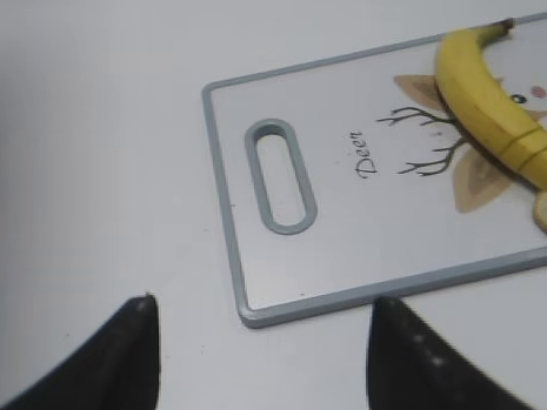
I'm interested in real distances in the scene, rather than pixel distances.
The distance from pixel (482,13) to pixel (294,214) is 26.1 cm.
Of pixel (517,337) and pixel (117,343), the more remote from the camera is pixel (517,337).
The distance between the lens and pixel (482,13) is 50.5 cm.
As for pixel (294,214) and pixel (332,388), the farther away is pixel (294,214).
The z-distance from the camera to pixel (100,165) is 44.1 cm.
